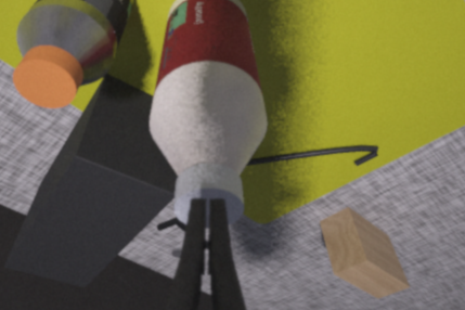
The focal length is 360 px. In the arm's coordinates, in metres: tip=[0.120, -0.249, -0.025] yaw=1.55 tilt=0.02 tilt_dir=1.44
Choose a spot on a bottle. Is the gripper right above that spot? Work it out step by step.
Bottle: pixel (208, 99)
Where the gripper would land: (207, 138)
Error right in the picture: about 0.001 m
Error up in the picture: about 0.009 m
Picture right, in the arm's axes = (cos(yaw), sin(yaw)) = (cos(1.55), sin(1.55)) = (0.021, 1.000)
Picture up, in the arm's axes = (-sin(yaw), cos(yaw)) = (-1.000, 0.021)
Move = error right * picture right + error up * picture up = 0.001 * (0.021, 1.000) + 0.009 * (-1.000, 0.021) = (-0.009, 0.001) m
Goal = tip + move = (0.120, -0.249) + (-0.009, 0.001) = (0.111, -0.248) m
Distance to move = sqrt((-0.009)^2 + 0.001^2) = 0.009 m
Lined up (within 0.02 m)? 0.009 < 0.02, so yes
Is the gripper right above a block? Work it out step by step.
Block: pixel (362, 254)
Where the gripper would land: (207, 138)
Error right in the picture: about 0.175 m
Error up in the picture: about -0.262 m
Picture right, in the arm's axes = (cos(yaw), sin(yaw)) = (cos(1.55), sin(1.55)) = (0.021, 1.000)
Picture up, in the arm's axes = (-sin(yaw), cos(yaw)) = (-1.000, 0.021)
Move = error right * picture right + error up * picture up = 0.175 * (0.021, 1.000) + (-0.262) * (-1.000, 0.021) = (0.266, 0.169) m
Goal = tip + move = (0.120, -0.249) + (0.266, 0.169) = (0.386, -0.080) m
Distance to move = sqrt(0.266^2 + 0.169^2) = 0.315 m
Lined up (within 0.02 m)? 0.315 >= 0.02, so no
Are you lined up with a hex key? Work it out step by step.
Hex key: pixel (172, 223)
Where the gripper would land: (207, 138)
Error right in the picture: about -0.037 m
Error up in the picture: about -0.287 m
Picture right, in the arm's axes = (cos(yaw), sin(yaw)) = (cos(1.55), sin(1.55)) = (0.021, 1.000)
Picture up, in the arm's axes = (-sin(yaw), cos(yaw)) = (-1.000, 0.021)
Move = error right * picture right + error up * picture up = -0.037 * (0.021, 1.000) + (-0.287) * (-1.000, 0.021) = (0.286, -0.043) m
Goal = tip + move = (0.120, -0.249) + (0.286, -0.043) = (0.406, -0.292) m
Distance to move = sqrt(0.286^2 + (-0.043)^2) = 0.289 m
Lined up (within 0.02 m)? 0.289 >= 0.02, so no
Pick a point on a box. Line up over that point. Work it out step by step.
Box: pixel (97, 190)
Where the gripper would land: (207, 138)
Error right in the picture: about -0.078 m
Error up in the picture: about -0.100 m
Picture right, in the arm's axes = (cos(yaw), sin(yaw)) = (cos(1.55), sin(1.55)) = (0.021, 1.000)
Picture up, in the arm's axes = (-sin(yaw), cos(yaw)) = (-1.000, 0.021)
Move = error right * picture right + error up * picture up = -0.078 * (0.021, 1.000) + (-0.100) * (-1.000, 0.021) = (0.098, -0.080) m
Goal = tip + move = (0.120, -0.249) + (0.098, -0.080) = (0.218, -0.329) m
Distance to move = sqrt(0.098^2 + (-0.080)^2) = 0.127 m
Lined up to begin with (within 0.02 m)? 0.127 >= 0.02, so no
